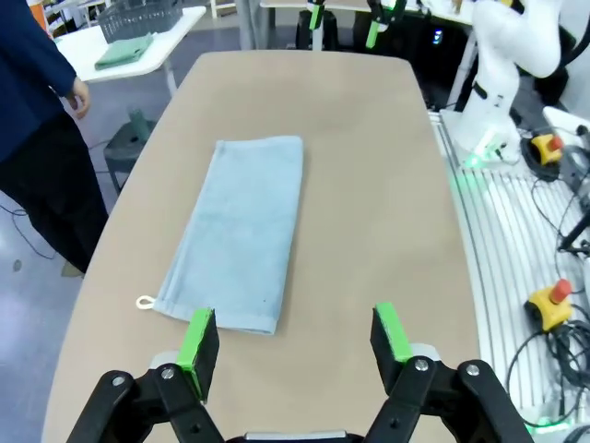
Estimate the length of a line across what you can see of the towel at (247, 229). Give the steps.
Actual span ≈ 16.5 cm
Opposite edges: (190, 220), (291, 237)
Apparent span = sqrt((291 - 190)^2 + (237 - 220)^2) = 102 px
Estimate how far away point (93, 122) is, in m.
2.16
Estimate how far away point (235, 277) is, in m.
0.46
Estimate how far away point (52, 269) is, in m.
1.46
